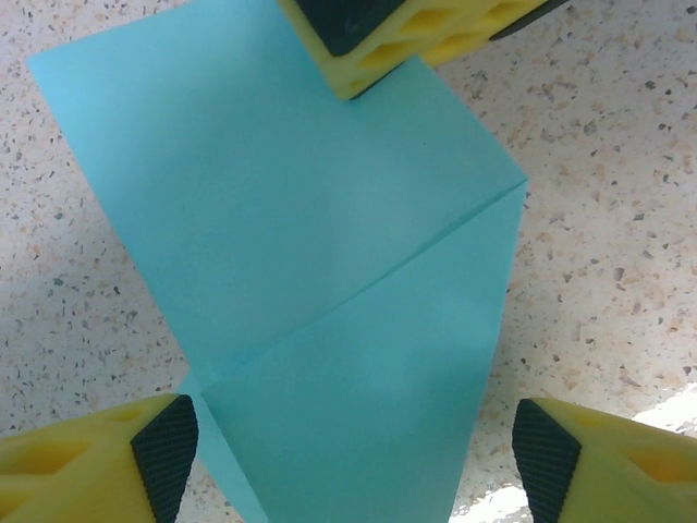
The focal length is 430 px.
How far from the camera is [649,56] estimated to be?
113 mm

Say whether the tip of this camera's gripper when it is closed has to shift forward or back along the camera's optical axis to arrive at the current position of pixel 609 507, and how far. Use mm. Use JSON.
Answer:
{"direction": "back", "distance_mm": 31}

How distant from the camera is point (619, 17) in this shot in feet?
0.377

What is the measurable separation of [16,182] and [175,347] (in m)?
0.104

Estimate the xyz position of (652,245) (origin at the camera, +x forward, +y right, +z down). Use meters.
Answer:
(0.111, 0.080, -0.004)

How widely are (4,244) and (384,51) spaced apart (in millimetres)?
182

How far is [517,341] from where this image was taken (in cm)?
11.9

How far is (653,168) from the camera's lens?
0.365ft

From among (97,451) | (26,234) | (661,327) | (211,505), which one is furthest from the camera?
(26,234)

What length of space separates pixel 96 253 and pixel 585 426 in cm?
16.9

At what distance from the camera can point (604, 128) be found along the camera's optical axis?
11.5cm

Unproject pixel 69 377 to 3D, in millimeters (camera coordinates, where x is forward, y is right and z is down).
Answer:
(165, -110, 46)

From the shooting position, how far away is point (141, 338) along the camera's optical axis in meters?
0.156

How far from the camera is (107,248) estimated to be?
16.2cm

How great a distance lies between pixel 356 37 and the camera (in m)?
0.067

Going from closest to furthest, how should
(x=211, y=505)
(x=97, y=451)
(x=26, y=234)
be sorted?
(x=97, y=451) < (x=211, y=505) < (x=26, y=234)

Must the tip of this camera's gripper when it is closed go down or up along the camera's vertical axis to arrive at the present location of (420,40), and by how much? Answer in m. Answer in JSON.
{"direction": "up", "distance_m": 0.076}

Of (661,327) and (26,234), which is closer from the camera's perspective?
(661,327)

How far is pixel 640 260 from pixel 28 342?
0.720ft

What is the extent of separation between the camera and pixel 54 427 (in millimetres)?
72

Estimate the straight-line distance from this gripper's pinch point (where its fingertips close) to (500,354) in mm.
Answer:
51

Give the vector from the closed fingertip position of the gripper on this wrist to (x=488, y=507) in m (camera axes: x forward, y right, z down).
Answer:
(0.027, 0.039, 0.036)

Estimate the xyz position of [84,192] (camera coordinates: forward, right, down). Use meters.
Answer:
(0.166, -0.104, -0.027)

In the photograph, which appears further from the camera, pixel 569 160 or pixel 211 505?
pixel 211 505

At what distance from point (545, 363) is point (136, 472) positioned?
0.102 meters

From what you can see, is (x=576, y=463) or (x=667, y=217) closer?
(x=576, y=463)
